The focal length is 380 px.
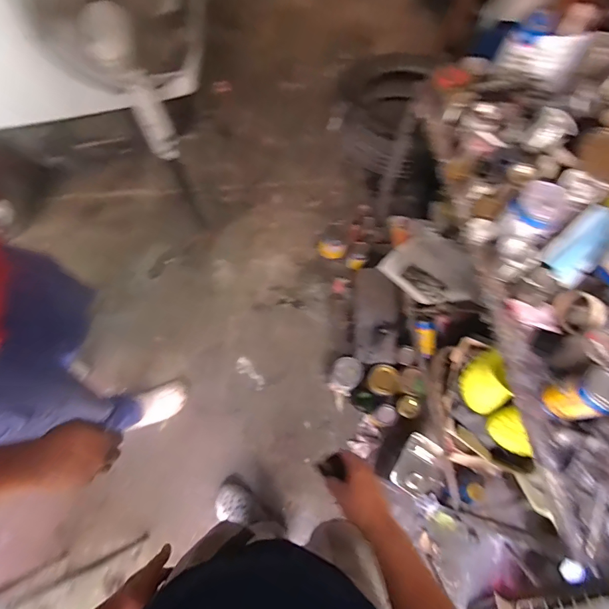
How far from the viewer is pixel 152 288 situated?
5.346 ft

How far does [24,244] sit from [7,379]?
1206mm

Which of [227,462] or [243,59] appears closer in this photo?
[227,462]

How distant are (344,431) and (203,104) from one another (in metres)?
1.87

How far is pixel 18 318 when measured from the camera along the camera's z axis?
2.740ft

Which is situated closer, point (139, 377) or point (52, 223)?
point (139, 377)

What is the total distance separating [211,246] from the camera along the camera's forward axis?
1.70 meters

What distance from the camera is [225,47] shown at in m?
2.07

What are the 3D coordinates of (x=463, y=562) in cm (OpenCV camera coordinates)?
(52.6, 85.5, 127.4)

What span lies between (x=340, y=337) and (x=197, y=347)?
583 millimetres

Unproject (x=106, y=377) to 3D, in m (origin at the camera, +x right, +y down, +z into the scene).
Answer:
(-0.768, 0.285, 1.490)

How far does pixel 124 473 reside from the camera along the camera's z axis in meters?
1.38

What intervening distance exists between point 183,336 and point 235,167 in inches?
31.60

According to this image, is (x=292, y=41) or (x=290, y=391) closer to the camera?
(x=290, y=391)

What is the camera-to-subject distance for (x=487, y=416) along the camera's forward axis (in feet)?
3.53

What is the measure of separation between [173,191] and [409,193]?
1.02m

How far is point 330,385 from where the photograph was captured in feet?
4.76

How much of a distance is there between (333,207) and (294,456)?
1050 millimetres

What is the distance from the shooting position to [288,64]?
85.34 inches

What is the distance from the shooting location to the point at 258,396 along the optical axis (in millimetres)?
1479

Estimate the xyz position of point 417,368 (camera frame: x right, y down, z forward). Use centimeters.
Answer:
(40.7, 23.0, 137.9)

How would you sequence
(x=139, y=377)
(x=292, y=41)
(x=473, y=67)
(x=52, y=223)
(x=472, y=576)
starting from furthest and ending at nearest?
(x=292, y=41), (x=52, y=223), (x=139, y=377), (x=472, y=576), (x=473, y=67)

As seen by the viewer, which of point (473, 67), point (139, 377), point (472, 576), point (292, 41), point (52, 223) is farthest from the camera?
point (292, 41)
